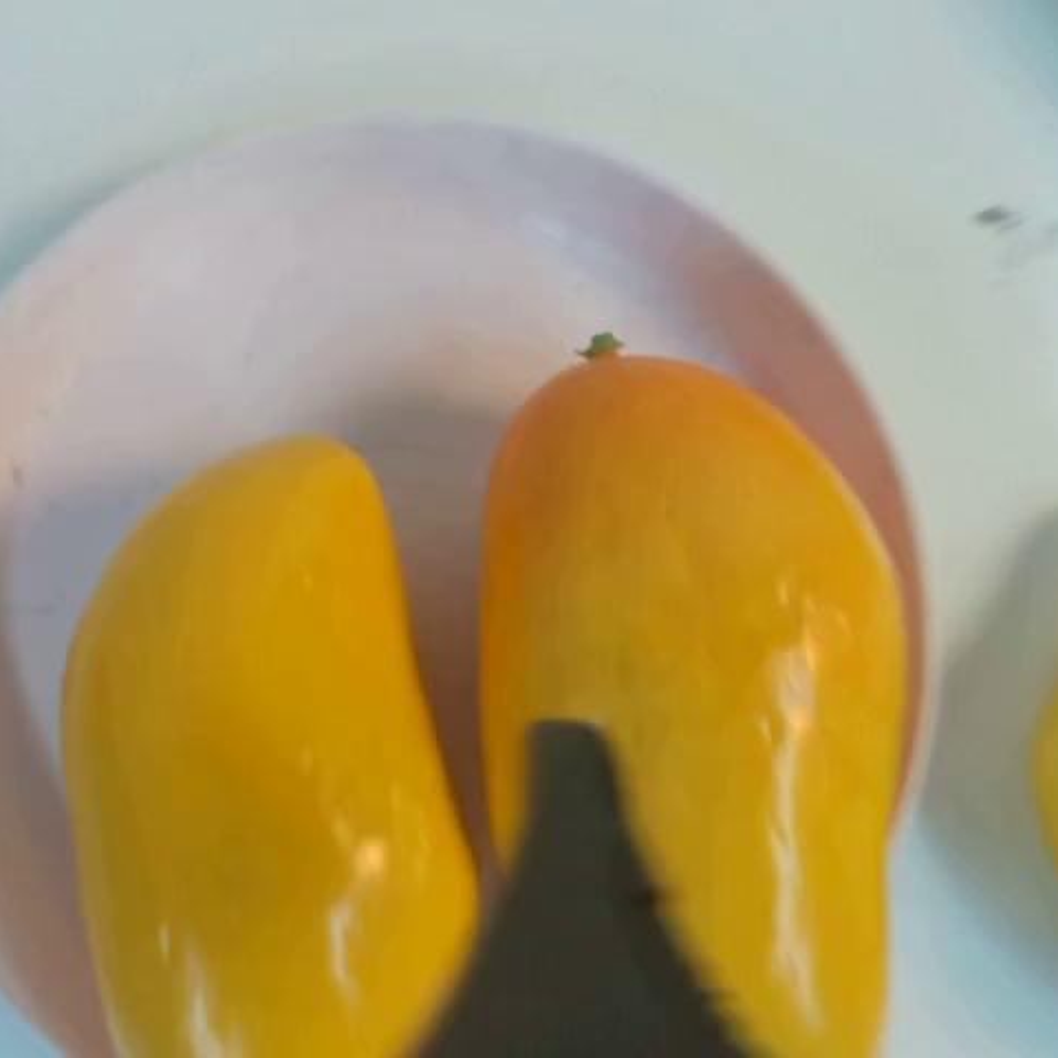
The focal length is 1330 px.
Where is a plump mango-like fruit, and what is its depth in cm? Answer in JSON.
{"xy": [278, 891], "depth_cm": 19.9}
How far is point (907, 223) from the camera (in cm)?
25.1
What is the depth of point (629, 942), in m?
0.076
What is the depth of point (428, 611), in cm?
25.6
